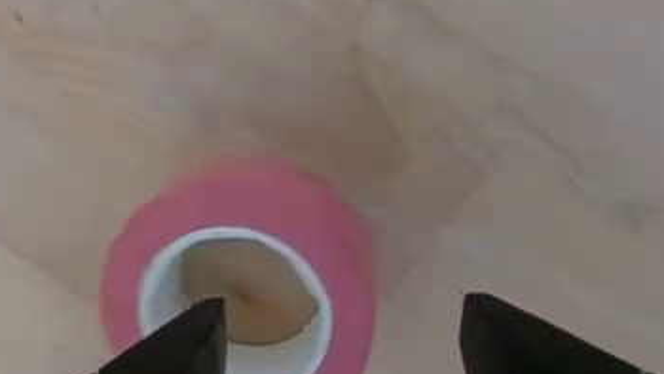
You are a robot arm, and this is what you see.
1. Could you estimate how far the red tape roll at [239, 297] is from the camera?
A: 860 mm
B: 161 mm
C: 281 mm
D: 492 mm
B: 161 mm
2. Quick one: depth of the spot at pixel [200, 283]?
A: 161 mm
B: 404 mm
C: 255 mm
D: 101 mm
A: 161 mm
3. Along the viewing direction, how far away is the spot at pixel [171, 71]?
A: 54 mm
B: 148 mm
C: 90 mm
B: 148 mm
4. The spot at pixel [308, 130] is how far from the camera?
A: 150 mm
B: 84 mm
C: 478 mm
D: 268 mm
A: 150 mm
5. Quick one: depth of the spot at pixel [494, 213]?
A: 230 mm
B: 152 mm
B: 152 mm
6. Estimate depth: the spot at pixel [69, 48].
A: 74 mm
B: 600 mm
C: 149 mm
D: 299 mm
C: 149 mm
7. Tell me the distance between the camera and the spot at pixel [67, 325].
A: 786 mm
B: 1707 mm
C: 167 mm
D: 362 mm
C: 167 mm
